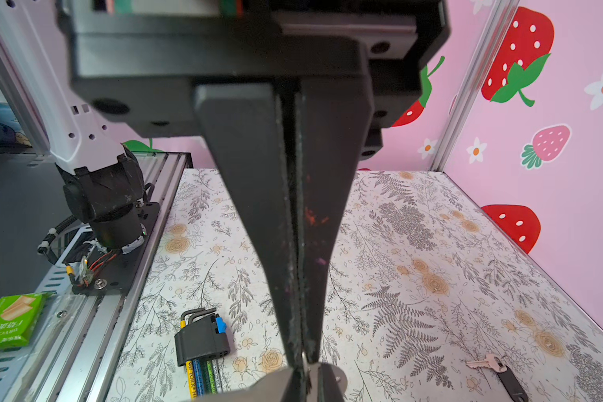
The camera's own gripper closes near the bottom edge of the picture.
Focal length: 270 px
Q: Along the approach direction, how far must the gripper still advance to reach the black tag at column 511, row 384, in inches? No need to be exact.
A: About 6 inches, forward only.
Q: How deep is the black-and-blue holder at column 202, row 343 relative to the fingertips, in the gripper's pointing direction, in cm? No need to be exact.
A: The black-and-blue holder at column 202, row 343: 17 centimeters.
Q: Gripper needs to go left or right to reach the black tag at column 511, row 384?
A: It's right for the black tag at column 511, row 384.
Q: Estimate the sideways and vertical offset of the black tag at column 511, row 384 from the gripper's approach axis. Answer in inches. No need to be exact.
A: The sideways and vertical offset from the gripper's axis to the black tag at column 511, row 384 is 10 inches right and 9 inches down.
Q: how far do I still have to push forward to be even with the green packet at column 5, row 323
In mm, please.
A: About 177 millimeters along the axis.
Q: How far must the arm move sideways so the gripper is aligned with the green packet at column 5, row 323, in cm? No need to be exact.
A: Roughly 36 centimeters left for the green packet at column 5, row 323.
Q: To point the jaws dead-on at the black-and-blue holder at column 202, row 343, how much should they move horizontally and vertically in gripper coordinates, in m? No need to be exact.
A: In the gripper's own frame, pointing the fingers straight at the black-and-blue holder at column 202, row 343 calls for a shift of 0.13 meters left and 0.17 meters down.
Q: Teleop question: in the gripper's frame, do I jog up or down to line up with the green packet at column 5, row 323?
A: In the gripper's own frame, the vertical direction toward the green packet at column 5, row 323 is down.
